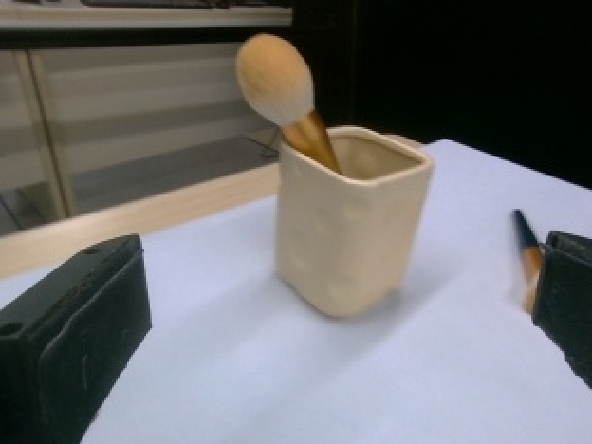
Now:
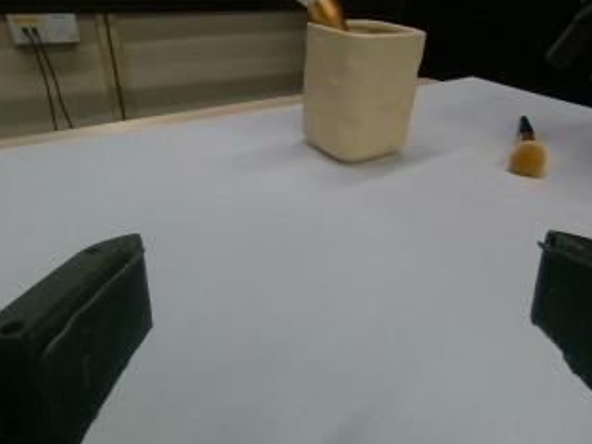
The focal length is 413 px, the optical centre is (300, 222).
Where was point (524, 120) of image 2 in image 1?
[522, 220]
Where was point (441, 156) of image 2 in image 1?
[444, 290]
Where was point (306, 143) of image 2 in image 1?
[280, 279]
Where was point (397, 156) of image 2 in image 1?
[394, 296]
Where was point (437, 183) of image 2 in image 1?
[451, 346]
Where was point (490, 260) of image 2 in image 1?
out of view
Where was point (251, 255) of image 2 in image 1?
out of view
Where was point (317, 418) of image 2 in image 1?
out of view
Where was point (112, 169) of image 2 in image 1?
hidden
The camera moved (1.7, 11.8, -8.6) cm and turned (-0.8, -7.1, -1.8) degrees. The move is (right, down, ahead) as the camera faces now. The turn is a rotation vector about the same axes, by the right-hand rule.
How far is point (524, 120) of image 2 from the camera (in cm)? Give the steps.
In image 1: (522, 220)
Lens distortion: small
Without the rotation = (522, 220) rotated by (0.8, 7.1, 1.8) degrees = (593, 222)
Shift in y = 222 - 120 = 102 px
Pixels from centre = 222 - 222 = 0 px
Depth = (focal length · move down - pixels from centre · move ahead) / shift = (413 · 11.8 - 0 · (-8.6)) / 102 = (4873.4 - 0) / 102 = 4873.4 / 102 = 47.8 cm
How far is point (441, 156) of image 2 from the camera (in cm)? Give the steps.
In image 1: (444, 290)
Lens distortion: small
Without the rotation = (444, 290) rotated by (0.8, 7.1, 1.8) degrees = (502, 293)
Shift in y = 293 - 156 = 137 px
Pixels from centre = 293 - 222 = 71 px
Depth = (focal length · move down - pixels from centre · move ahead) / shift = (413 · 11.8 - 71 · (-8.6)) / 137 = (4873.4 - (-610.6)) / 137 = 5484 / 137 = 40.0 cm
